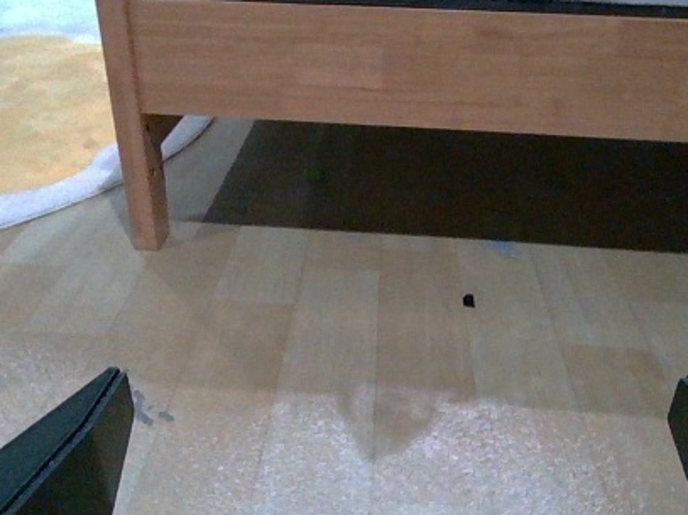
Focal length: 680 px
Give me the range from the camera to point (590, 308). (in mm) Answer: around 1002 mm
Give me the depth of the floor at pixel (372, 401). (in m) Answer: around 0.827 m
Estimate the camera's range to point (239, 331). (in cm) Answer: around 93.1 cm
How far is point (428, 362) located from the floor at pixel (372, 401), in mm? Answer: around 105 mm
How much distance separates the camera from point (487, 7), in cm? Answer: around 83.9 cm
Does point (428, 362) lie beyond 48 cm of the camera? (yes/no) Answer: yes
